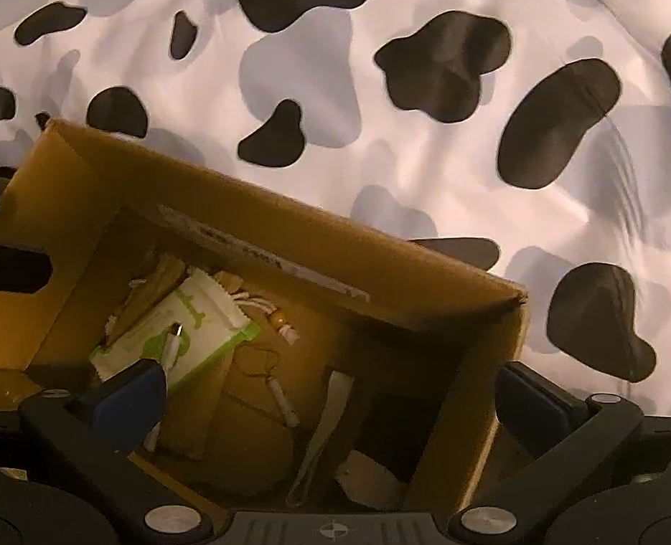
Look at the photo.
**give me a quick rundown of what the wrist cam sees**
An open cardboard box sits on white fabric with black and grey cow-style patches. Inside are a white and green packet, some cords and a few other small items. The two gripper fingers show at the lower left and right.

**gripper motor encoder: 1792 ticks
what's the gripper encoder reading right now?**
1792 ticks

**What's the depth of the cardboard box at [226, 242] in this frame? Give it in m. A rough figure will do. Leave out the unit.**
0.28

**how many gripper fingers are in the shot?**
Two

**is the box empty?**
No

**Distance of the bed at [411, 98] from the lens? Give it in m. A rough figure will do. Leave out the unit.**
0.26

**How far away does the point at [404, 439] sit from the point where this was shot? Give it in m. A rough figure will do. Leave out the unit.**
0.31

